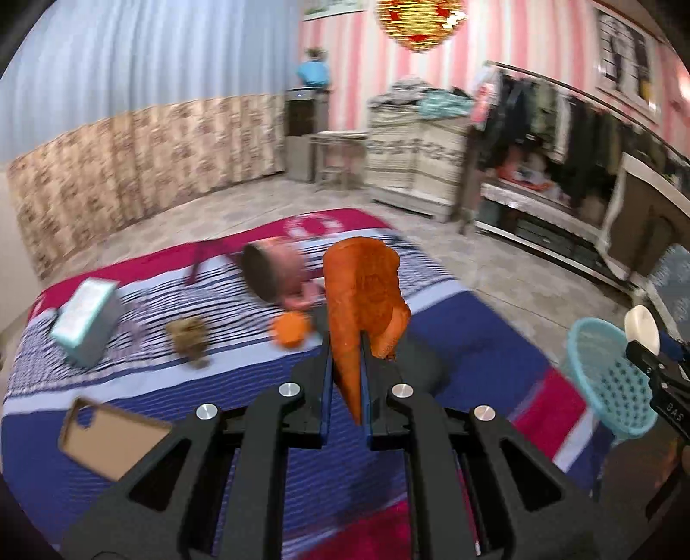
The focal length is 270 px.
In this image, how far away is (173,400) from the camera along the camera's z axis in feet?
0.64

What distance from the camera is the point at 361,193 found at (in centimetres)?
241.3

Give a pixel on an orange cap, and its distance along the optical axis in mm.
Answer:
[291, 330], 270 mm

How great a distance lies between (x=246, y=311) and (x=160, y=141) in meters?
2.25

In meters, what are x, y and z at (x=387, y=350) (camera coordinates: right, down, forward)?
(0.019, 0.034, 0.116)

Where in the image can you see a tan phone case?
[110, 435]

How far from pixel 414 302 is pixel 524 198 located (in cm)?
181.1

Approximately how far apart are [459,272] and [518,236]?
0.79 meters

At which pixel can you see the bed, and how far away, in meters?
(475, 340), 0.281 meters

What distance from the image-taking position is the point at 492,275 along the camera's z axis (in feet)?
4.53

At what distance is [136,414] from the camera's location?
16.5 cm

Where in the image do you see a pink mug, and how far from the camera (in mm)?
(272, 276), 290 mm

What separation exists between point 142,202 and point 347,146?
196.5 centimetres

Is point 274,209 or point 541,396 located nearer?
point 541,396

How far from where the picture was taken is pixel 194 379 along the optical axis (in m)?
0.22

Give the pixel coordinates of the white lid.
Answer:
[643,330]

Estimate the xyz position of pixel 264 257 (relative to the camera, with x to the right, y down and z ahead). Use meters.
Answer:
(-0.089, -0.019, 0.286)

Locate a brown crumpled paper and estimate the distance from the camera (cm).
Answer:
[188, 334], 22.7 cm

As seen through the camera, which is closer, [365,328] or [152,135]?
[365,328]

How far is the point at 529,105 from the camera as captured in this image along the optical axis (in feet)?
3.80

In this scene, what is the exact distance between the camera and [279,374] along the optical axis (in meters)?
0.24

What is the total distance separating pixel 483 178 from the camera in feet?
5.81

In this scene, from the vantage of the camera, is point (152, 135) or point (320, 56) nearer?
point (152, 135)
